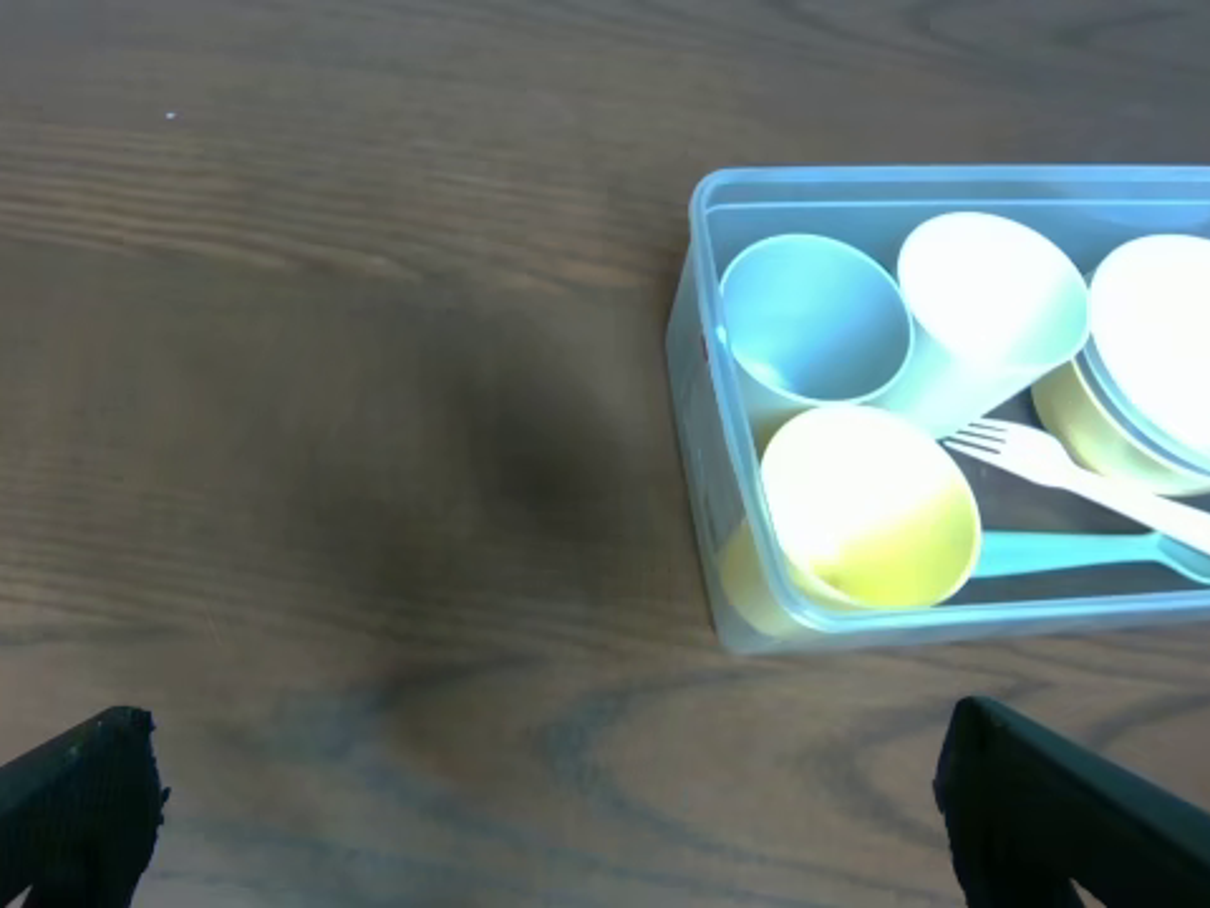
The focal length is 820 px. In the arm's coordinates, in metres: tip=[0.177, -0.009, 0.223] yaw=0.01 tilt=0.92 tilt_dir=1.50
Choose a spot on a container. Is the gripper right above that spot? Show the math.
Container: at (1095, 205)
Going straight down, the gripper lands at: (466, 820)
Offset right in the picture ~ 0.260 m
Offset up in the picture ~ 0.245 m
Picture right, in the arm's axes = (cos(yaw), sin(yaw)) = (cos(0.01), sin(0.01)) = (1.000, 0.010)
Picture up, in the arm's axes = (-sin(yaw), cos(yaw)) = (-0.010, 1.000)
Move = offset right * picture right + offset up * picture up = 0.260 * (1.000, 0.010) + 0.245 * (-0.010, 1.000) = (0.258, 0.248) m
New position = tip + move = (0.177, -0.009) + (0.258, 0.248) = (0.435, 0.239) m
Distance to move = sqrt(0.258**2 + 0.248**2) = 0.358 m
Lined up (within 0.02 m)? 0.358 >= 0.02, so no
